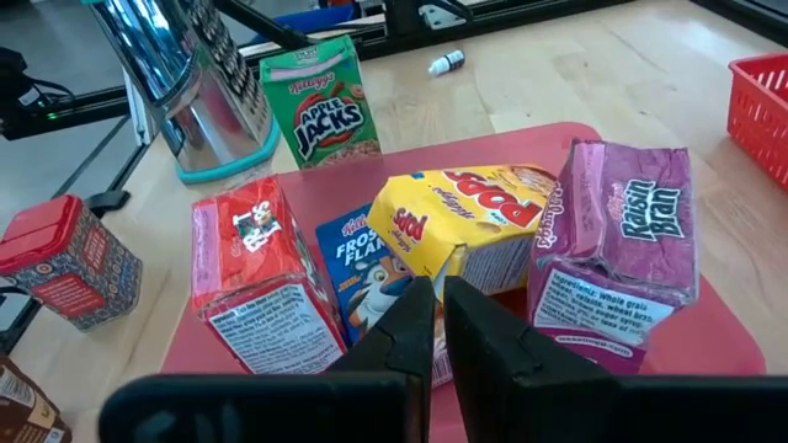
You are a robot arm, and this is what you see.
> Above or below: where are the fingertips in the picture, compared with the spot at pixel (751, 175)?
below
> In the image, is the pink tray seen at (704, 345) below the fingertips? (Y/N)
Y
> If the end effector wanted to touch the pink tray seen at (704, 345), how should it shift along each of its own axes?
right by 153 mm, down by 78 mm, forward by 78 mm
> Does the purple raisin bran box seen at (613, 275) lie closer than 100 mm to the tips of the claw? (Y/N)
Y
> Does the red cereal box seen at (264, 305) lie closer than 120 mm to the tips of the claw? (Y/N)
Y
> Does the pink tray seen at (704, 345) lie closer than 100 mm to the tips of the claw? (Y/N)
N
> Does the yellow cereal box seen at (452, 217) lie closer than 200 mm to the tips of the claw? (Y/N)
Y
